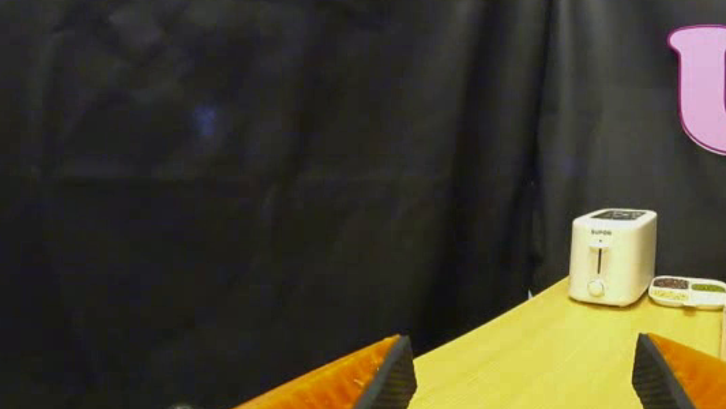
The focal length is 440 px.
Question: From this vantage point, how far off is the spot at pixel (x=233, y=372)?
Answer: 56.2 cm

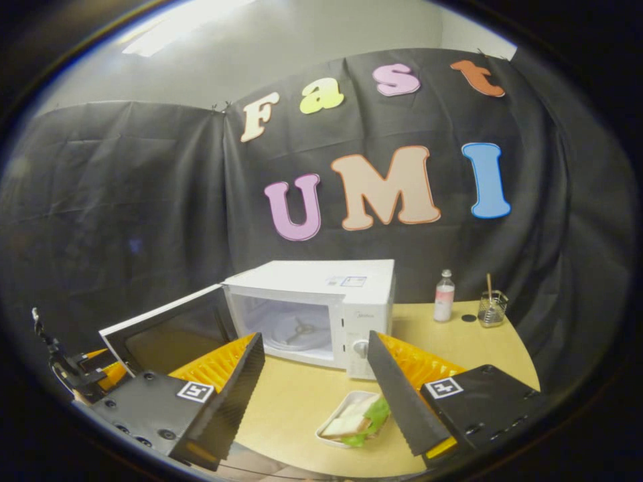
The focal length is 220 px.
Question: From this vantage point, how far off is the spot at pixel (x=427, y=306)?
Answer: 72.0 cm

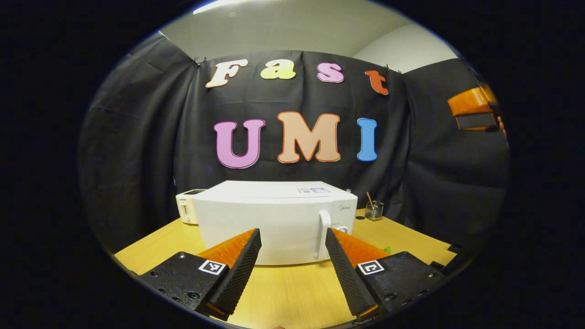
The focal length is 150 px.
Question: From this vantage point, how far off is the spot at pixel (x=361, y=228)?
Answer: 56.2 cm

